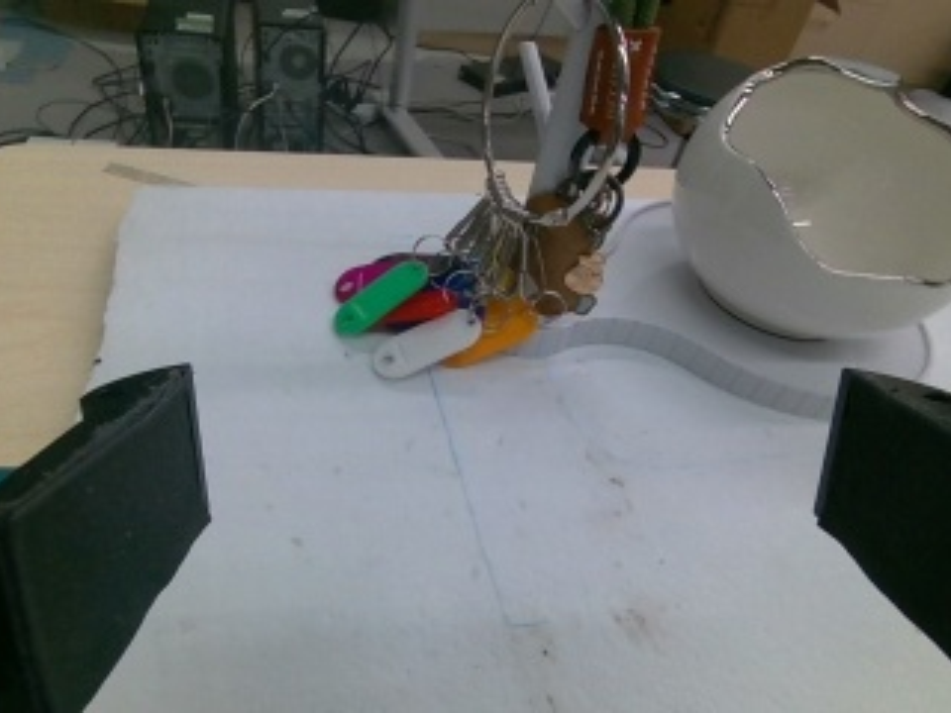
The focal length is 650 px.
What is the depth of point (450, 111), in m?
2.02
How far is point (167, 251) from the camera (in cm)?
30.8
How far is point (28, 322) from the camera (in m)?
0.29
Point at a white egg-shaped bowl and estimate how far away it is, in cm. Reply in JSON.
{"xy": [842, 215], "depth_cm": 33.9}
